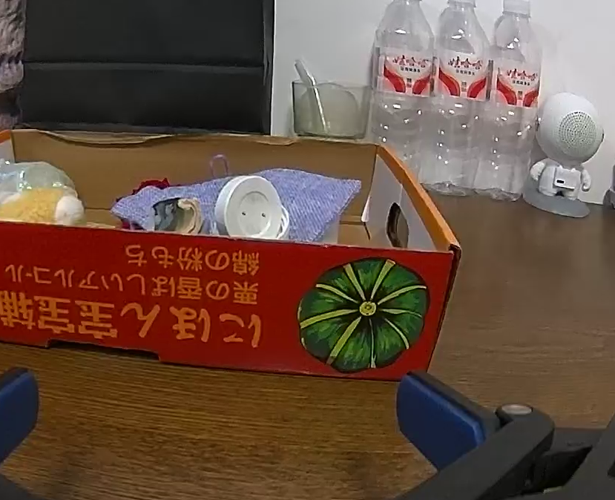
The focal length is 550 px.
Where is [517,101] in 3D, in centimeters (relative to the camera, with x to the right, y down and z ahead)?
(23.2, -15.7, 55.4)

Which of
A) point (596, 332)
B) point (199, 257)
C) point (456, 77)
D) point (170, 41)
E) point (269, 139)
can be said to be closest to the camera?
point (199, 257)

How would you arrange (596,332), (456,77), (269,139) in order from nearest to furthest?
(596,332)
(269,139)
(456,77)

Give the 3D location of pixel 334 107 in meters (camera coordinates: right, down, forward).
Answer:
(0.031, -0.150, 0.572)

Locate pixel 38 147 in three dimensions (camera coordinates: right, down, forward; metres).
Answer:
(-0.233, -0.091, 0.436)

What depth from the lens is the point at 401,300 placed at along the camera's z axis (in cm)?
24.5

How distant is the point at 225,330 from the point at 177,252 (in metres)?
0.044

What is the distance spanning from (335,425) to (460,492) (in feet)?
0.553

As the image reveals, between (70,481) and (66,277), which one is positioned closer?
(70,481)

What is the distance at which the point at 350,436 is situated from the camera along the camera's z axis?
225 mm

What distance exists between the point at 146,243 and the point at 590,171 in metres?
0.603

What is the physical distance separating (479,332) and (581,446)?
0.787 feet

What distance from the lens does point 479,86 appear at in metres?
0.551

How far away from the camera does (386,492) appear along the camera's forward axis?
19.6cm

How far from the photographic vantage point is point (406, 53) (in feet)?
1.776

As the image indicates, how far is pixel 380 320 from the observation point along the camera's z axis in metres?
0.249

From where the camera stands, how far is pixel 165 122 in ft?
1.693

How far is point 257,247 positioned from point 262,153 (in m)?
0.227

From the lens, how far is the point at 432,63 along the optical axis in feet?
1.805

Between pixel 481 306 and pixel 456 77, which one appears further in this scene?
pixel 456 77

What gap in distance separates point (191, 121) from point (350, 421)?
367 mm

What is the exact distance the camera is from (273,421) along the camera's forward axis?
23.0 cm

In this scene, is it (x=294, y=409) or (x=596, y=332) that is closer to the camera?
(x=294, y=409)
